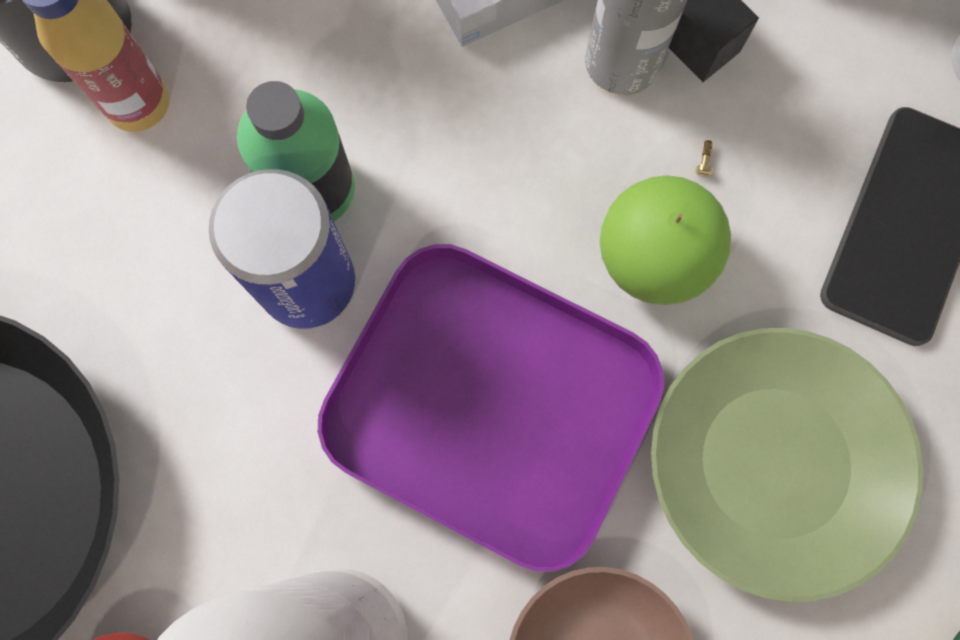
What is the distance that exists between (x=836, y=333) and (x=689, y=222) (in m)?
0.145

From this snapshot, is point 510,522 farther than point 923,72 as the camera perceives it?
No

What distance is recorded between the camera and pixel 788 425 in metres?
0.597

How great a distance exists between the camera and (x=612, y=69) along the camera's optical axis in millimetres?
618

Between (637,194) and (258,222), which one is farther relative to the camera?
(637,194)

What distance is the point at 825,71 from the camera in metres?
0.658

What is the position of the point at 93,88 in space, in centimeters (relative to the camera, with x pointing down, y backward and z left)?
(-14.6, -58.1, 24.3)

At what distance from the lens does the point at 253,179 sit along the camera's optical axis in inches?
19.99

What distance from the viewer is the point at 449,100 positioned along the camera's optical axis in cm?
65.1

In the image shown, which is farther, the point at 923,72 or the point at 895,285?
the point at 923,72

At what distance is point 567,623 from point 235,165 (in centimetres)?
37.5

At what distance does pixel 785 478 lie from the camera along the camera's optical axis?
59.0cm

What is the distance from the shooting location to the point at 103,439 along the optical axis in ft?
1.848

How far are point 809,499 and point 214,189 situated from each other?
1.457ft

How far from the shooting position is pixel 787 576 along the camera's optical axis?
56.5 cm

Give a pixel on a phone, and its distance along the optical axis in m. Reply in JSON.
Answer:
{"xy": [902, 232], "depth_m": 0.623}

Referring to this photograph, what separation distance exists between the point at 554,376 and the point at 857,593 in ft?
0.761

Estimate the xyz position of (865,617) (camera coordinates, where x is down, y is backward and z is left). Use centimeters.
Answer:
(18.5, -57.5, -24.0)

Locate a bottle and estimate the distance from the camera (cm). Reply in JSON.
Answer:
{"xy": [296, 141], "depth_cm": 52.9}
